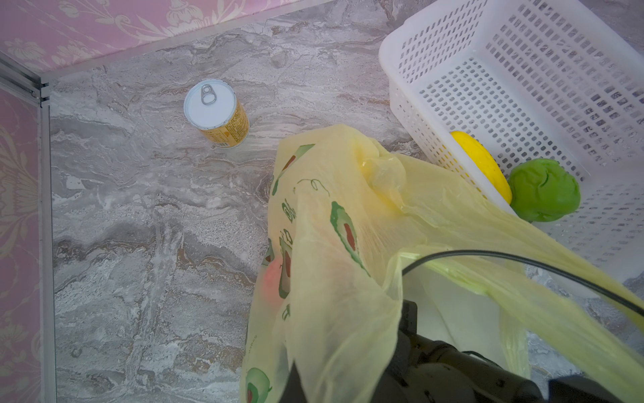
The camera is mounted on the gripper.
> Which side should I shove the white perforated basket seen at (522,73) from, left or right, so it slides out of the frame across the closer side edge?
Left.
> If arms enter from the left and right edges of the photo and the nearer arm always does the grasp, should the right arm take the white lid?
No.
